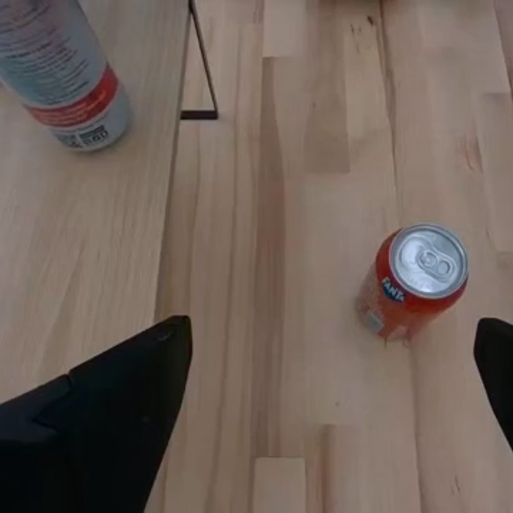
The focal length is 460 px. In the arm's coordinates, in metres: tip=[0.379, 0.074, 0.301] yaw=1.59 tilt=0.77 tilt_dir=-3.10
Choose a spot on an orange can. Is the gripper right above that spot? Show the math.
Orange can: at (416, 282)
Going straight down, the gripper lands at: (317, 434)
Offset right in the image ≈ 0.066 m
Offset up in the image ≈ 0.087 m
Image right, in the arm's axes = (cos(yaw), sin(yaw)) = (cos(1.59), sin(1.59)) = (-0.019, 1.000)
Image up, in the arm's axes = (-sin(yaw), cos(yaw)) = (-1.000, -0.019)
Move = offset right · image right + offset up · image up = 0.066 · (-0.019, 1.000) + 0.087 · (-1.000, -0.019) = (-0.088, 0.064) m
Goal = tip + move = (0.379, 0.074) + (-0.088, 0.064) = (0.291, 0.138) m
Length of the move = √((-0.088)² + 0.064²) = 0.109 m
Lined up (within 0.02 m)? 0.109 ≥ 0.02, so no
